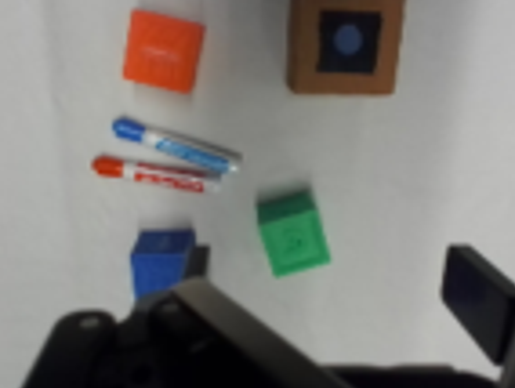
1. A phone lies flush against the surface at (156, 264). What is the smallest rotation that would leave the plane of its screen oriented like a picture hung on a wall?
84 deg
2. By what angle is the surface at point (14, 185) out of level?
0 deg
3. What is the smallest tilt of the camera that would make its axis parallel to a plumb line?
18 deg
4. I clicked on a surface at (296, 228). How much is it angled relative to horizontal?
4 deg
